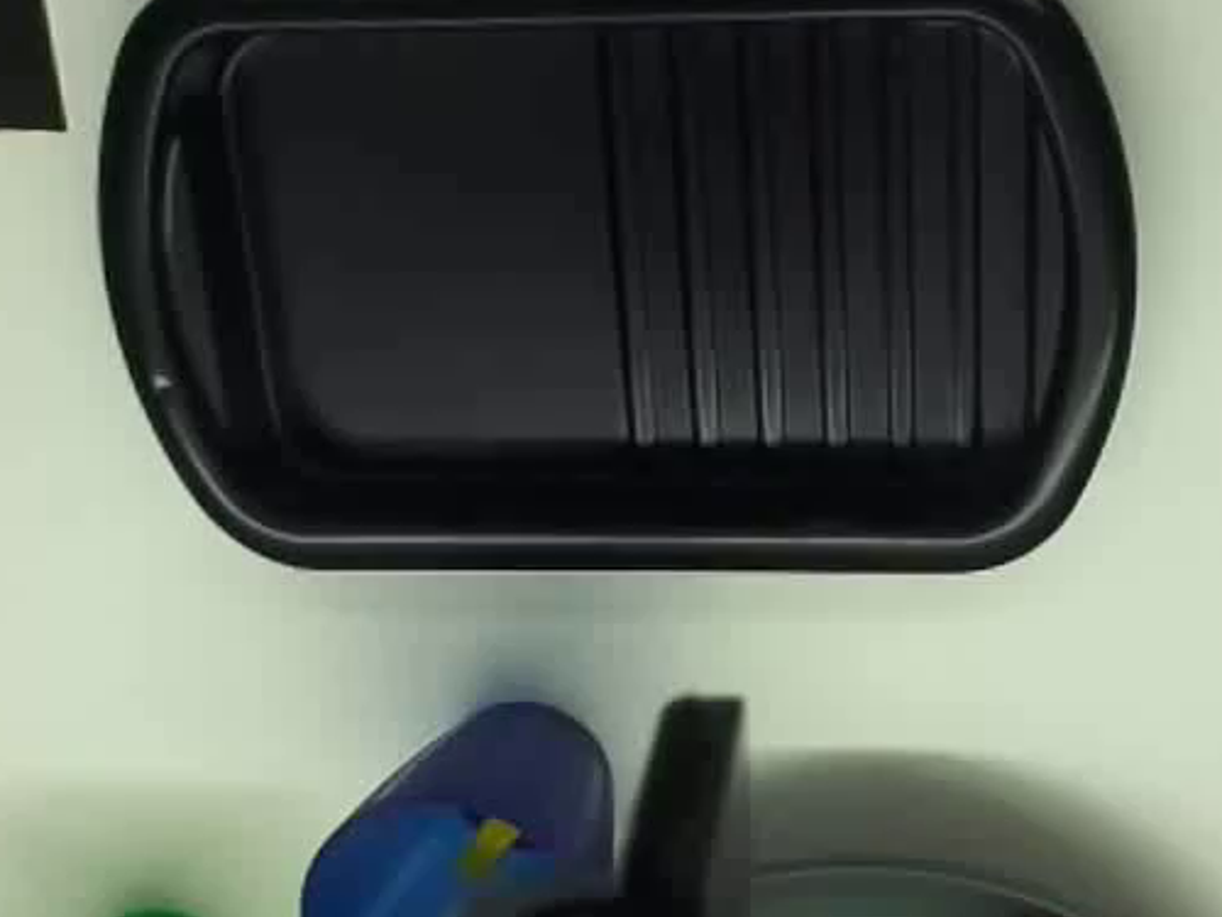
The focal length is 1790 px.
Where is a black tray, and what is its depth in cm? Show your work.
Pixel: (624, 248)
Opposite edges: (106, 262), (1132, 262)
Apparent span = 1132 − 106 = 1026 px
Real span ≈ 25.8 cm
Depth = focal length × real span / apparent span = 1790 × 25.8 / 1026 = 45.0 cm
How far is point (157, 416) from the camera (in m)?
0.468
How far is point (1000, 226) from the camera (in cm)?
45.5
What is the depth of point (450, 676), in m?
0.521
